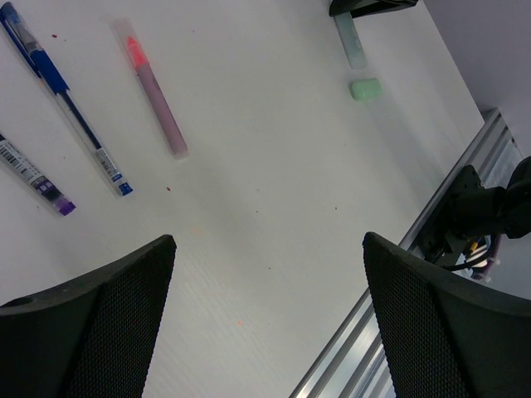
In a mirror-image copy of the picture, is the blue pen at (26, 43) farther left than the pink pen at (122, 25)?
Options: yes | no

no

If this photo were mirrored horizontally, which would appear on the left, the blue pen at (26, 43) or the pink pen at (122, 25)?
Options: the pink pen | the blue pen

the pink pen

